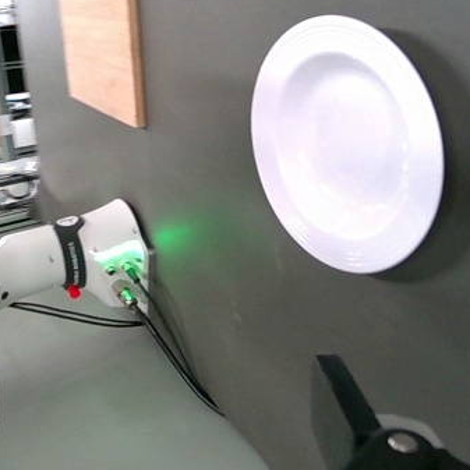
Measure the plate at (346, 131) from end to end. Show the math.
Real size ≈ 21.2 cm
Endpoints: (316, 19), (379, 270)
Apparent size = √((379 - 316)² + (270 - 19)²) = 259 px
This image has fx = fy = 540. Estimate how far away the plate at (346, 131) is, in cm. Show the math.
Depth = focal length · real size / apparent size = 540 · 21.2 / 259 = 44.2 cm
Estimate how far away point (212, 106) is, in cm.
67.2
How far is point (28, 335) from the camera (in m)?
1.04
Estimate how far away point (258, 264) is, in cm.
65.6
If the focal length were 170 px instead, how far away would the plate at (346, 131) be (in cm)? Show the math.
Depth = focal length · real size / apparent size = 170 · 21.2 / 259 = 13.9 cm
